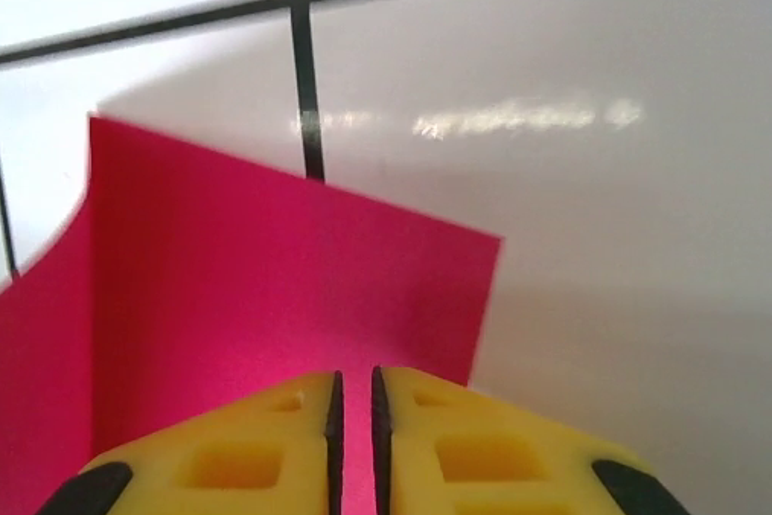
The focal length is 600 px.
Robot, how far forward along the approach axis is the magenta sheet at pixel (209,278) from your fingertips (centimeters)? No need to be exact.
3 cm.

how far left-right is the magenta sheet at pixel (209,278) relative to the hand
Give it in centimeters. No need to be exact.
3 cm left, roughly.

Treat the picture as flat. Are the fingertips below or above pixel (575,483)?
In the picture, the fingertips are above pixel (575,483).

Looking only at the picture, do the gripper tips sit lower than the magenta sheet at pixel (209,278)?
Yes.

